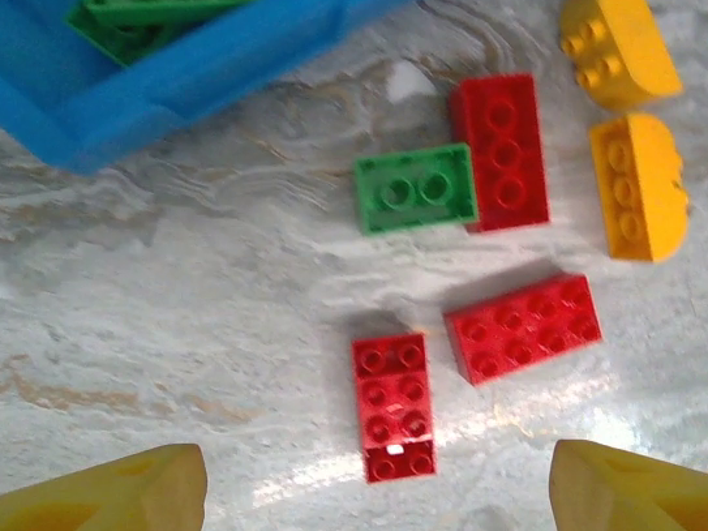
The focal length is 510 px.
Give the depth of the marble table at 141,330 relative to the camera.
roughly 22.6 cm
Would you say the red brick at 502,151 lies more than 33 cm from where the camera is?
nope
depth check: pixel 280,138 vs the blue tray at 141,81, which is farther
pixel 280,138
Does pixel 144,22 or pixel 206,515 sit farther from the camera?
pixel 206,515
